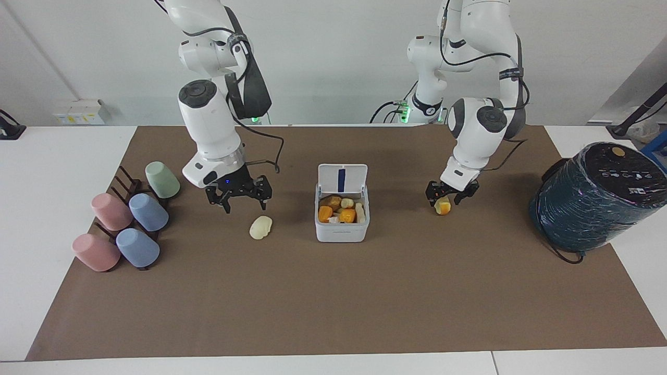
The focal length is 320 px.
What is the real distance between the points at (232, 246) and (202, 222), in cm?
13.0
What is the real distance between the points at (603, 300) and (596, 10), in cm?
145.7
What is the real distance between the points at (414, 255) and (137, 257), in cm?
76.1
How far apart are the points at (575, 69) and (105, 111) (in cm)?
275.7
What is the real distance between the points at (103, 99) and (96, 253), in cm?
143.3
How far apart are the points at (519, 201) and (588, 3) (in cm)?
121.2
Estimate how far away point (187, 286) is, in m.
0.87
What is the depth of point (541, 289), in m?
0.89
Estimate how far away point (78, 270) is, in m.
0.88
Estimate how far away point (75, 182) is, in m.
1.05
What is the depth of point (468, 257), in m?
0.93
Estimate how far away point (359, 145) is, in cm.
118.7
